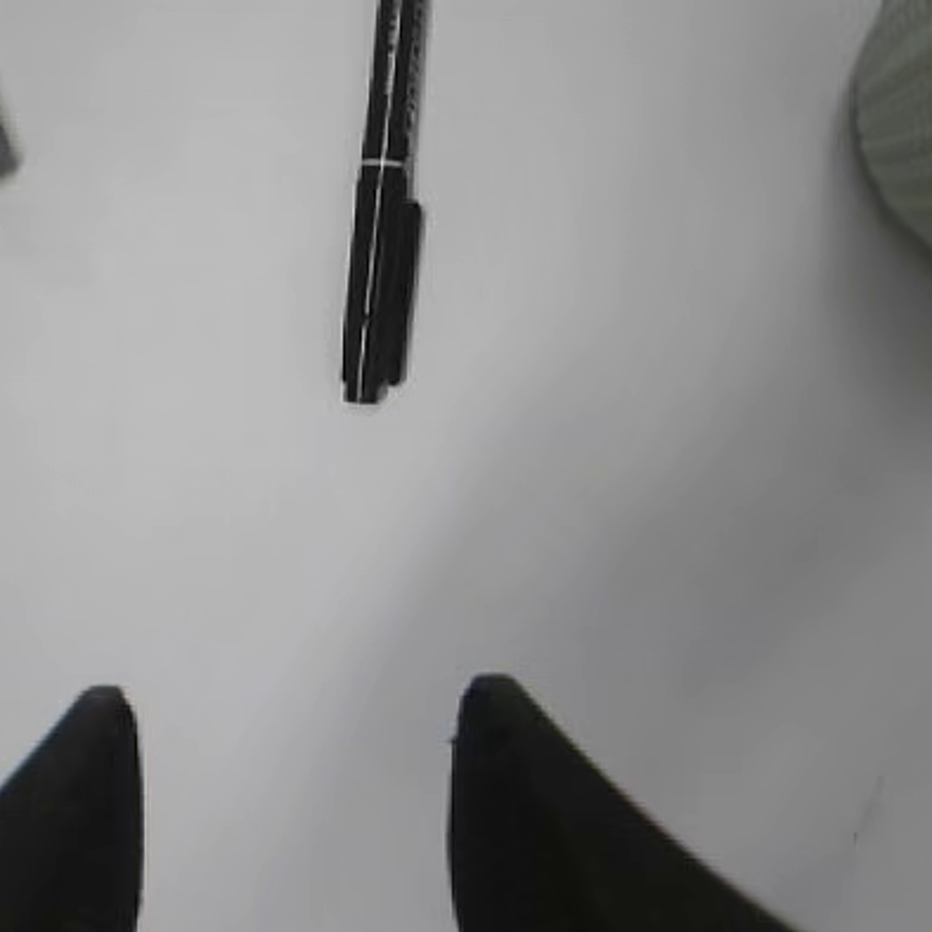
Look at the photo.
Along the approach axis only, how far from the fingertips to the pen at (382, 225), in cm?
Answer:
14.1
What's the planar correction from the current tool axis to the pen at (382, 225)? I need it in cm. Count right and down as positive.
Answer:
[+2.0, -3.1]
